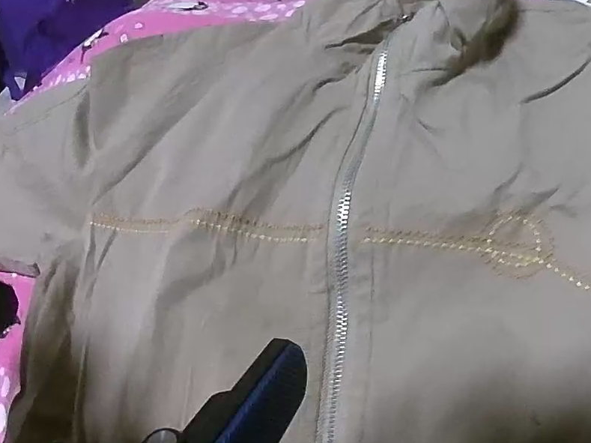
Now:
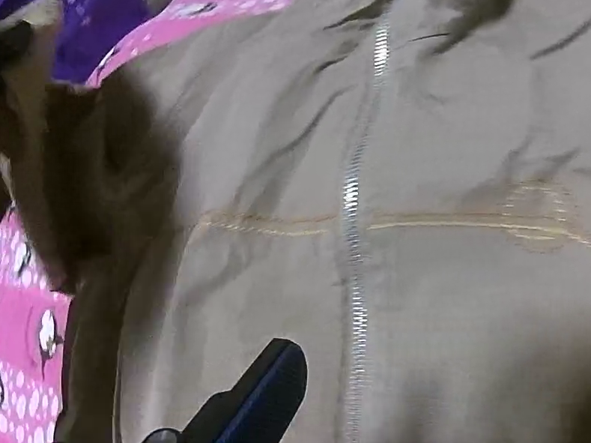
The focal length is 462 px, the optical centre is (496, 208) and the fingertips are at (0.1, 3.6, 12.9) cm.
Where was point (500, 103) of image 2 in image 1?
[489, 139]
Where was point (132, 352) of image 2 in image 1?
[100, 341]
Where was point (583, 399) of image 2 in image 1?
[552, 409]
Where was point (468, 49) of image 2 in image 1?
[461, 86]
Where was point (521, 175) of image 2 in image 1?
[505, 206]
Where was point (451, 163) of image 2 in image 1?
[441, 189]
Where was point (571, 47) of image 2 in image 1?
[556, 95]
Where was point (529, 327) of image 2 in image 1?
[503, 343]
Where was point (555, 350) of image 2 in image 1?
[527, 365]
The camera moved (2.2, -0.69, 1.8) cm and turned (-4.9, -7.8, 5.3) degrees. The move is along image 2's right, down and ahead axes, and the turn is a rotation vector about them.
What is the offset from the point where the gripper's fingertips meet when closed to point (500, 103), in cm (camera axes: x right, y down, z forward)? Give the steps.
Match in image 1: (489, 139)
Lens distortion: small
Without the rotation = (489, 139) rotated by (4.9, 7.8, -5.3) degrees = (544, 95)
Shift in x = 544 - 500 = 44 px
Pixels from centre = 544 - 496 = 48 px
Depth = (focal length * move right - pixels from centre * move ahead) / shift = (462 * 2.2 - 48 * 1.8) / 44 = (1016.4 - 86.4) / 44 = 930 / 44 = 21.1 cm
Right of the camera = (x - centre x) * depth / focal length = (500 - 496) * 21.1 / 462 = 0.2 cm
Down from the camera = (y - centre y) * depth / focal length = (103 - 208) * 21.1 / 462 = -4.8 cm
From the fingertips = (right, down, depth) - fingertips = (0.2, -4.8, 21.1) - (0.1, 3.6, 12.9) = (0.1, -8.4, 8.2) cm
Between the fingers? no
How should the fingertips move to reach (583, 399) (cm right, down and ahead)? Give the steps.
Match in image 1: (552, 409)
Lens distortion: significant, but it mostly cancels in the depth
Without the rotation = (552, 409) rotated by (4.9, 7.8, -5.3) degrees = (631, 360)
Shift in x = 631 - 583 = 48 px
Pixels from centre = 631 - 496 = 135 px
Depth = (focal length * move right - pixels from centre * move ahead) / shift = (462 * 2.2 - 135 * 1.8) / 48 = (1016.4 - 243) / 48 = 773.4 / 48 = 16.1 cm
Right of the camera ≈ 3.3 cm
Down from the camera ≈ 7.2 cm
From the fingertips = (right, down, depth) - fingertips = (3.3, 7.2, 16.1) - (0.1, 3.6, 12.9) = (3.2, 3.6, 3.2) cm
Between the fingers? no
